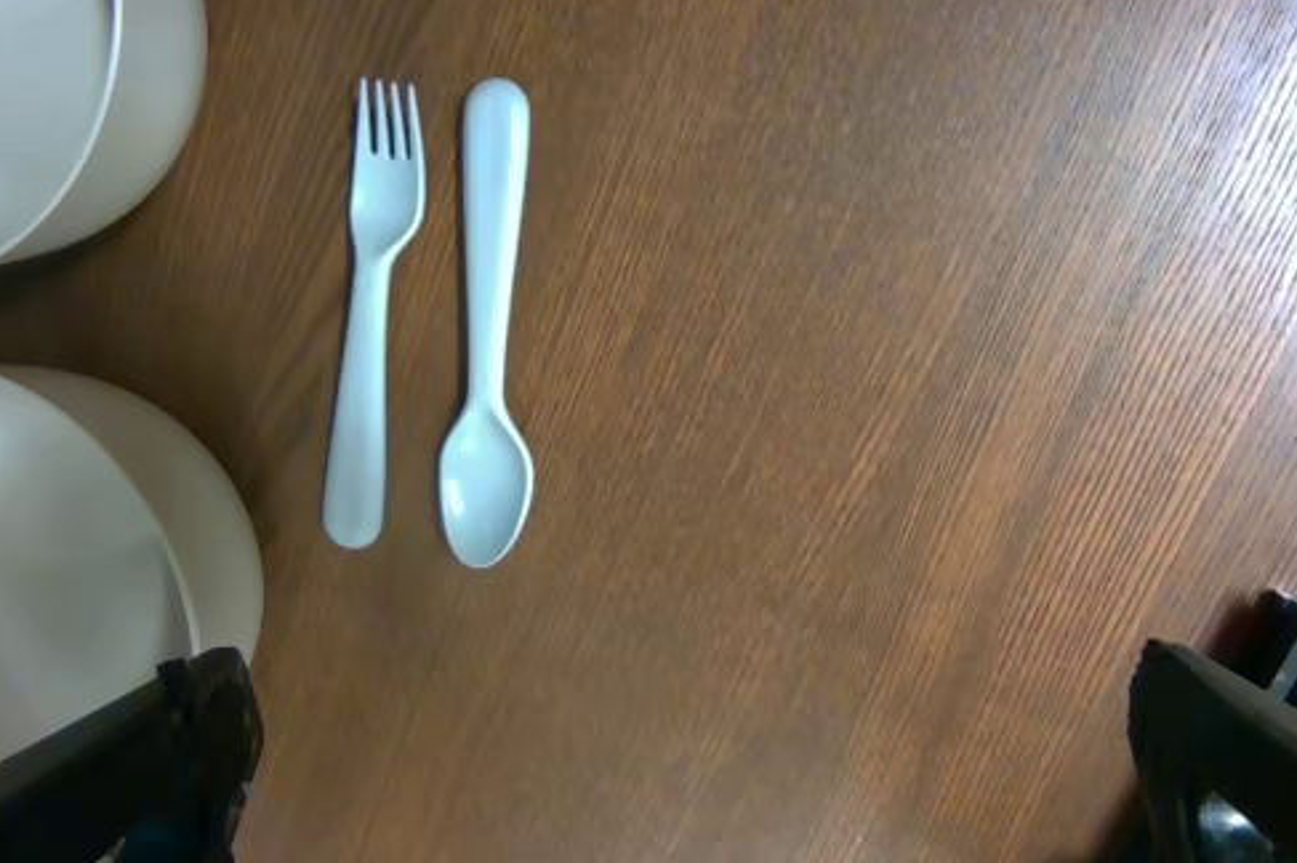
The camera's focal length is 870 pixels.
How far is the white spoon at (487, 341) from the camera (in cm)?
29.1
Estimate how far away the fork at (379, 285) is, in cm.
30.0
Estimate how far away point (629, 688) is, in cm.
31.0
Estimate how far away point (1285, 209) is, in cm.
25.8
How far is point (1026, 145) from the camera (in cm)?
26.5
